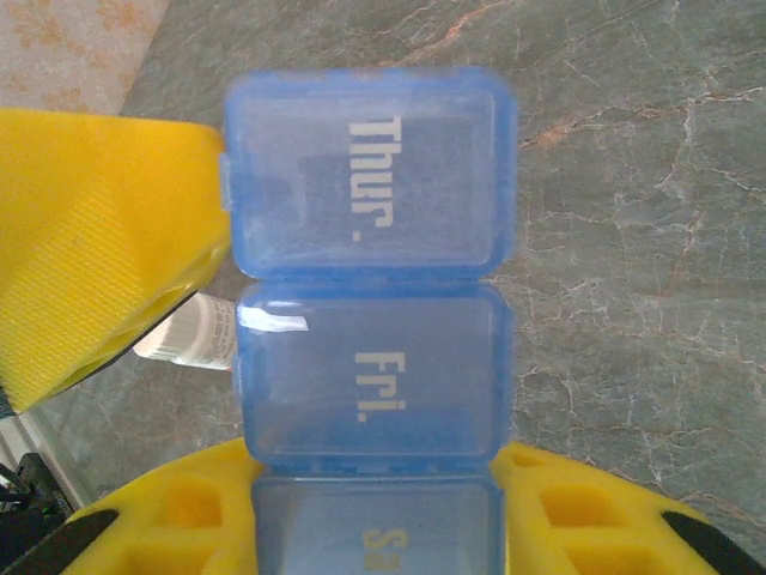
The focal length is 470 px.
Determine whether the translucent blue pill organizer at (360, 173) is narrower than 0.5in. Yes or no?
No.
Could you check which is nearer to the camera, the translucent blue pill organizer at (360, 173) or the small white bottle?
The translucent blue pill organizer.
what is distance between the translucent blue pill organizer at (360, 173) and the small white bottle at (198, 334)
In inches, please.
9.0in.
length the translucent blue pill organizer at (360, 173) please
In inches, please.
1.6in.
